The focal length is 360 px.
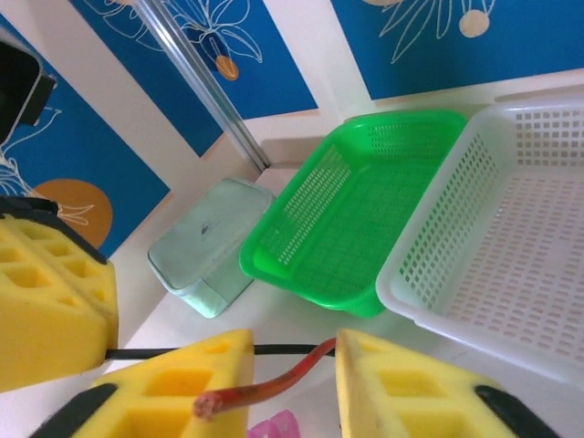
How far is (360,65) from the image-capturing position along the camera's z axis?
0.601 metres

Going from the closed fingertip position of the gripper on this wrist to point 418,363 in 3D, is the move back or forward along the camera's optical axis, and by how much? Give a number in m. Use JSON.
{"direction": "back", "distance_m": 0.022}

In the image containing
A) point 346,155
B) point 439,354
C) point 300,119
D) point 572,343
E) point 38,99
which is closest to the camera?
point 38,99

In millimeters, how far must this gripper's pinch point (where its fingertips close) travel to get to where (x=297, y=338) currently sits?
459

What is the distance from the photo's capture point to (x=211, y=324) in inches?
25.40

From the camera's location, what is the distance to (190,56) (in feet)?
2.613

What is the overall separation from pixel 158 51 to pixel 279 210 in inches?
18.31

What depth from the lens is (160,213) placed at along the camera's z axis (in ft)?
2.662

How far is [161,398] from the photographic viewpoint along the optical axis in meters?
0.060

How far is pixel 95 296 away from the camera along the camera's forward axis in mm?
117

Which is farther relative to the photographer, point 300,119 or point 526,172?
point 300,119

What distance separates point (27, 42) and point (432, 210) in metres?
0.715

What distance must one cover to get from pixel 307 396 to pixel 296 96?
557 mm

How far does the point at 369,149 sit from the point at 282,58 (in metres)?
0.240

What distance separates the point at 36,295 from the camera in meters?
0.101

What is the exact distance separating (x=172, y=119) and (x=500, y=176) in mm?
665

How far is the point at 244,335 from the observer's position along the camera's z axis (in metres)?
0.085

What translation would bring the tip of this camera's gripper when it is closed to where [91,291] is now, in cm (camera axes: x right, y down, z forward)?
(-6.6, -1.0, 2.2)

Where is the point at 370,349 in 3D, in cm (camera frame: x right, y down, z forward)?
(1.8, 2.9, 8.0)

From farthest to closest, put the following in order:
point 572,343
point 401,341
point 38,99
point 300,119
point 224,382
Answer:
point 300,119 > point 401,341 > point 572,343 > point 38,99 > point 224,382

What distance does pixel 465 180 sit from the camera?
48.1 centimetres

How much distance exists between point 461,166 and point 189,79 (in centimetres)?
62.8

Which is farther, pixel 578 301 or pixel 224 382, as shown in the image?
pixel 578 301

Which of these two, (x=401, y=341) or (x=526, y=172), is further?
(x=526, y=172)

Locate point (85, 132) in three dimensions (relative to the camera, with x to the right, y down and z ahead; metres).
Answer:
(-0.397, -0.167, 0.689)

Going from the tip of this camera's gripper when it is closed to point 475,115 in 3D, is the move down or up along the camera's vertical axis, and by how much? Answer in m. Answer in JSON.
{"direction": "up", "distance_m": 0.181}

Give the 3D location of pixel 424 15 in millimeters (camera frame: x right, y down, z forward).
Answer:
(184, -279, 485)
